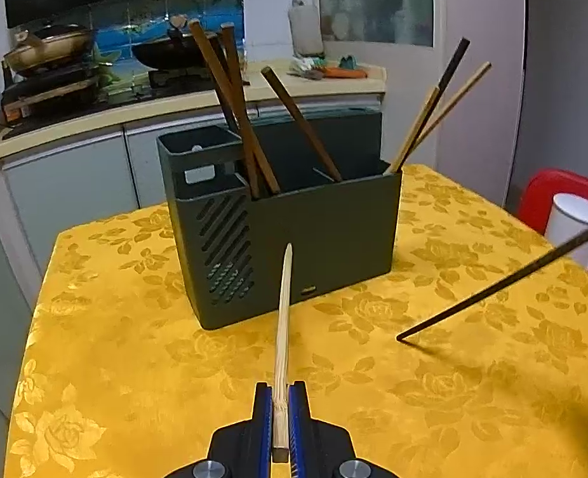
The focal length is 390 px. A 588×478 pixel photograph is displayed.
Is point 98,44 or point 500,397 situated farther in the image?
point 98,44

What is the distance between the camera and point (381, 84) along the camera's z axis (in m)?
1.112

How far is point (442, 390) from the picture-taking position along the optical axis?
0.273 metres

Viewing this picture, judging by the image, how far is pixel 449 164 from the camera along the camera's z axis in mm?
993

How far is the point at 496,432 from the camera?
234 millimetres

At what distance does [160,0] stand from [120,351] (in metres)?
1.444

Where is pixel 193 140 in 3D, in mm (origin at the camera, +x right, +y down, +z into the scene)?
(-88, -90, 336)

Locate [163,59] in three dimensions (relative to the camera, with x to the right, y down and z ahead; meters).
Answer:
(-0.383, -0.560, 1.065)

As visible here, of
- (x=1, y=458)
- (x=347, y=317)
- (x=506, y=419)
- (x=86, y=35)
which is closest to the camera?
(x=506, y=419)

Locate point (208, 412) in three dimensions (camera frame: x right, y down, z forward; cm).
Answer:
(-6.3, 12.6, 26.2)

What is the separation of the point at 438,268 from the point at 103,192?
914 millimetres

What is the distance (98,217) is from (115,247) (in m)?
0.627

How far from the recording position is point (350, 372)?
29.5 cm

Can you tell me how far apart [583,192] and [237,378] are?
2.981 feet

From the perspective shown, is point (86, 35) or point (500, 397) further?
point (86, 35)

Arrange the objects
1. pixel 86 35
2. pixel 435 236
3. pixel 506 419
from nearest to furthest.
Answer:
pixel 506 419, pixel 435 236, pixel 86 35

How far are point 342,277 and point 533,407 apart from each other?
21.9cm

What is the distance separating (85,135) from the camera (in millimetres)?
917

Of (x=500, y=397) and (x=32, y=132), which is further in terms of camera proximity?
(x=32, y=132)

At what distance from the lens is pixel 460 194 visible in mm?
612

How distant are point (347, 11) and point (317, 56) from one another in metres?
0.253

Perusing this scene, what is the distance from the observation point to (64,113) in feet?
3.257

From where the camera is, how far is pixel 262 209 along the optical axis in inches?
12.24
